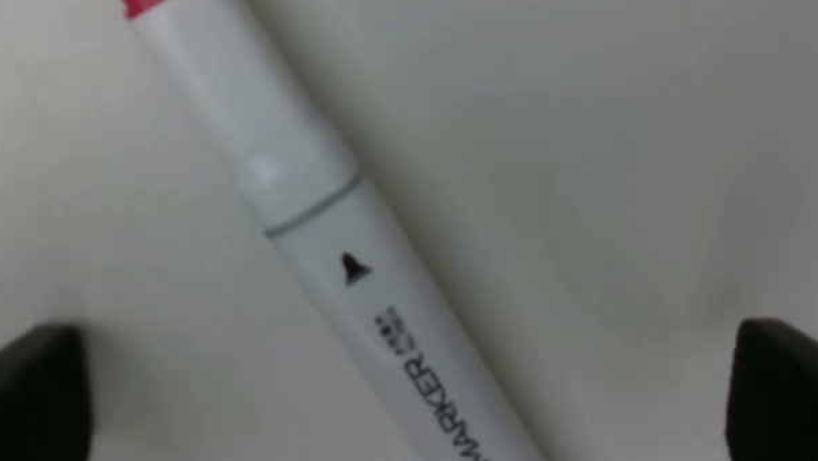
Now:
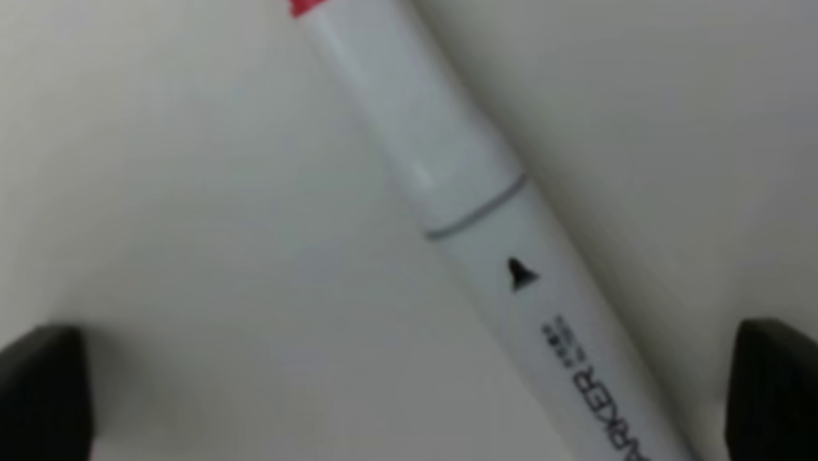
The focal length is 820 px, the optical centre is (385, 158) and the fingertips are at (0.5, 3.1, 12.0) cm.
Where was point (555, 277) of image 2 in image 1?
[389, 271]
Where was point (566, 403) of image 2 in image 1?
[398, 390]
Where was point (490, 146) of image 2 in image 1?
[324, 144]
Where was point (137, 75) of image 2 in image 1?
out of view
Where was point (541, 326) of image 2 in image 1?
[374, 318]
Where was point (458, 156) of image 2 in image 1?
[292, 154]
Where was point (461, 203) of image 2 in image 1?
[296, 201]
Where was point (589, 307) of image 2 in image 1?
[422, 299]
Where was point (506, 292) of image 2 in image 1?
[340, 286]
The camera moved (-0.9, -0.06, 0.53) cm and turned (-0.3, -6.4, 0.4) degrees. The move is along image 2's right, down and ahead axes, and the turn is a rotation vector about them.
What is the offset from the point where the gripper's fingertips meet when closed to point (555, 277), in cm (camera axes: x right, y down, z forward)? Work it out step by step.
In image 1: (389, 271)
Lens distortion: small
Corrected for the turn = (389, 271) rotated by (0.3, 6.4, -0.4) degrees = (482, 267)
Disparity in x = 482 - 555 = -73 px
Pixels from centre = 482 - 385 = 97 px
Depth = (focal length * move right - pixels from centre * move ahead) / disparity = (820 * (-0.9) - 97 * 0.53) / (-73) = (-738 - 51.41) / (-73) = -789.41 / (-73) = 10.8 cm
Right of the camera = (x - centre x) * depth / focal length = (555 - 385) * 10.8 / 820 = 2.2 cm
Down from the camera = (y - centre y) * depth / focal length = (277 - 158) * 10.8 / 820 = 1.6 cm
From the fingertips = (right, down, depth) - fingertips = (2.2, 1.6, 10.8) - (0.5, 3.1, 12.0) = (1.7, -1.5, -1.2) cm
Would the fingertips close on that exact spot? no
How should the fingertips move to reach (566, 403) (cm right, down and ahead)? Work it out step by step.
In image 1: (398, 390)
Lens distortion: small
Corrected for the turn = (398, 390) rotated by (0.3, 6.4, -0.4) degrees = (492, 387)
Disparity in x = 492 - 566 = -74 px
Pixels from centre = 492 - 385 = 107 px
Depth = (focal length * move right - pixels from centre * move ahead) / disparity = (820 * (-0.9) - 107 * 0.53) / (-74) = (-738 - 56.71) / (-74) = -794.71 / (-74) = 10.7 cm
Right of the camera = (x - centre x) * depth / focal length = (566 - 385) * 10.7 / 820 = 2.4 cm
Down from the camera = (y - centre y) * depth / focal length = (403 - 158) * 10.7 / 820 = 3.2 cm
From the fingertips = (right, down, depth) - fingertips = (2.4, 3.2, 10.7) - (0.5, 3.1, 12.0) = (1.9, 0.1, -1.3) cm
Would the fingertips close on that exact spot? yes
